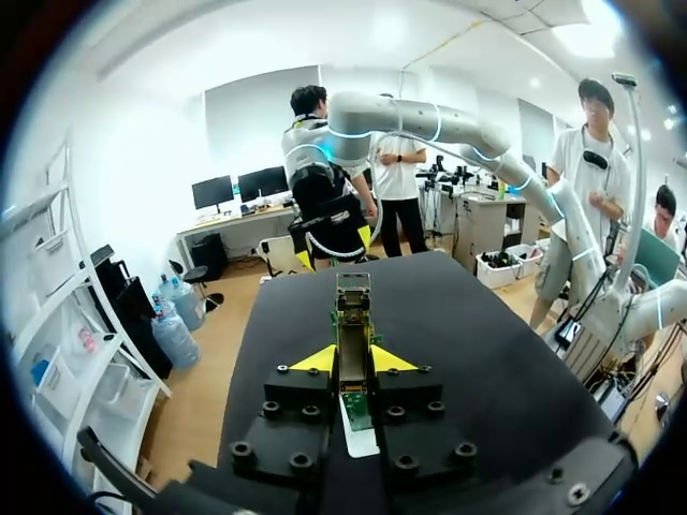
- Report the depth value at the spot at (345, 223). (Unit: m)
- 0.408 m
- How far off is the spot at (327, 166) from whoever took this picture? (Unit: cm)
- 41.8 cm
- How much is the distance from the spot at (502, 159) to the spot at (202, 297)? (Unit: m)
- 2.679 m
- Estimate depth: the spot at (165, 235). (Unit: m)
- 1.859 m
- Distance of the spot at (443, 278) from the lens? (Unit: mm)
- 665 mm
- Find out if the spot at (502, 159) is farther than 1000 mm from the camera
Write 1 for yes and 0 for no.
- 0
